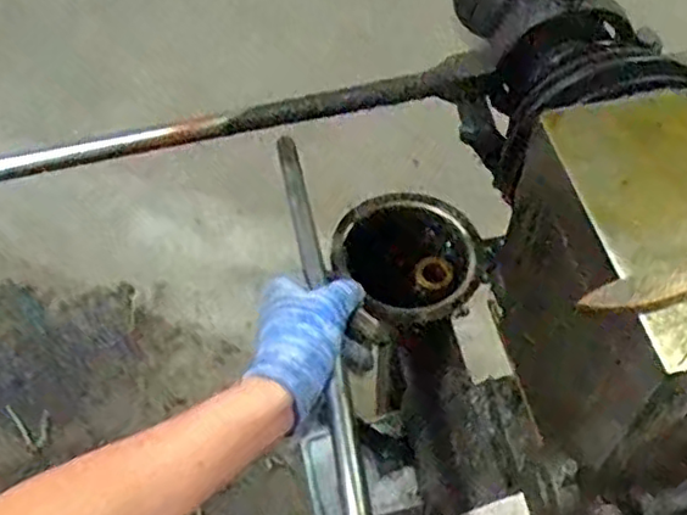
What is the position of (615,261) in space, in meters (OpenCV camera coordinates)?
(0.135, 0.002, 0.366)

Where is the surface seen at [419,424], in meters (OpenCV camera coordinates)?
(0.070, 0.153, 0.692)

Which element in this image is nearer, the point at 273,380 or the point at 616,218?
the point at 616,218

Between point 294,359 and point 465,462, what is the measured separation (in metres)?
0.234

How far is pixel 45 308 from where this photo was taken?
1.609m

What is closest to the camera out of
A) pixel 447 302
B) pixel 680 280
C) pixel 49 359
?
pixel 680 280

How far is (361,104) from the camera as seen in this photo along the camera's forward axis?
569 millimetres

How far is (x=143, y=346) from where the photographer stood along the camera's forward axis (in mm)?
1477

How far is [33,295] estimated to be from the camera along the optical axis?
1607 millimetres

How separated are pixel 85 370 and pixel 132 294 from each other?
0.204m

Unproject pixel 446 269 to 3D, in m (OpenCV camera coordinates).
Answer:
(0.095, 0.011, 0.695)

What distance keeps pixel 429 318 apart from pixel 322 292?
0.575 ft

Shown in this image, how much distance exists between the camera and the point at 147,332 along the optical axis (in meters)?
1.475

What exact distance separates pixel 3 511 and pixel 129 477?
6.3cm

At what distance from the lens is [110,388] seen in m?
1.487

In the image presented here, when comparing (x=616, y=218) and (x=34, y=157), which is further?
(x=34, y=157)

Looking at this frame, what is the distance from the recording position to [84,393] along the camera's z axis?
1.464 metres

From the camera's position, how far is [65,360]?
148.8 cm

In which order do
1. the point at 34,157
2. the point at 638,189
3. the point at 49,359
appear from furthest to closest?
the point at 49,359, the point at 34,157, the point at 638,189

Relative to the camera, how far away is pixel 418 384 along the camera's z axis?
2.245ft

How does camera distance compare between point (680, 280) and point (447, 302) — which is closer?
point (680, 280)

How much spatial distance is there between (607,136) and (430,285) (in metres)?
0.294

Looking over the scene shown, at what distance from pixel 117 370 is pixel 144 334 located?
8.3cm
